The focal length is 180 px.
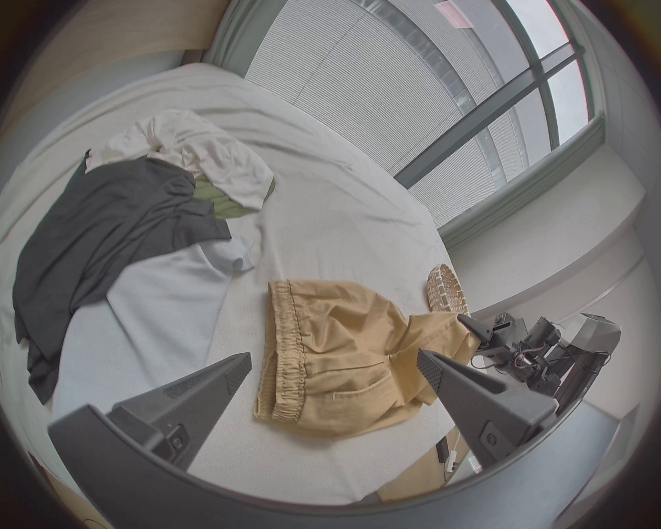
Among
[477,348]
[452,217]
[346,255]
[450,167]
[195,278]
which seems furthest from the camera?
[452,217]

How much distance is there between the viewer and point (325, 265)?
357mm

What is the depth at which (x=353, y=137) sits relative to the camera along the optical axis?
106.2 cm

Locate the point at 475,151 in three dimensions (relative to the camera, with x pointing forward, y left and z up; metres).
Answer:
(1.001, -1.138, 0.890)

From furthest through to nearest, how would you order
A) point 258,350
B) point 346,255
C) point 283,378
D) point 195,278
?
point 346,255, point 258,350, point 195,278, point 283,378

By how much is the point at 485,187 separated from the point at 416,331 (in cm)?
180.2

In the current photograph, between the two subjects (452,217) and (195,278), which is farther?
(452,217)

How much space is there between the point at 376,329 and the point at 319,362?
0.182m

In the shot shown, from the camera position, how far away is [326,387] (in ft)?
0.522

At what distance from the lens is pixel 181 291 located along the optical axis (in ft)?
0.556

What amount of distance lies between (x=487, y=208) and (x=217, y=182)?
79.98 inches

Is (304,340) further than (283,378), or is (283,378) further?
(304,340)

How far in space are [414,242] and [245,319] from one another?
75.1cm

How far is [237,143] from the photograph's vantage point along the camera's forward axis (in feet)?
0.978

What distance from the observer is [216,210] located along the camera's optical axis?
10.00 inches

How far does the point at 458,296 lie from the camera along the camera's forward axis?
670 mm

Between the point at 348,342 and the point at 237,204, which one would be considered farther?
the point at 237,204

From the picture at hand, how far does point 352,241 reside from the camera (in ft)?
1.474

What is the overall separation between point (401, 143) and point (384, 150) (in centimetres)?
14.1

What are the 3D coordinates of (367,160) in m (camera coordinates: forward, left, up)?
(0.973, -0.222, 0.633)

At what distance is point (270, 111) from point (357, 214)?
1.793ft

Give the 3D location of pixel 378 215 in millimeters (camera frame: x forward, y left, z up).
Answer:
(626, -174, 184)

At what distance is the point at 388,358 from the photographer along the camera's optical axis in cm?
30.5
